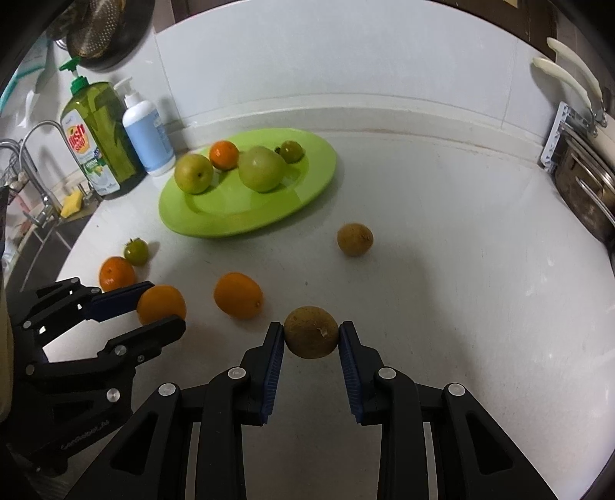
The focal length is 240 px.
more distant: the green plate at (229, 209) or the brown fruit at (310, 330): The green plate
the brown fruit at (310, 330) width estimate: 2.7cm
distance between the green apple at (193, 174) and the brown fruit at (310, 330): 22.3cm
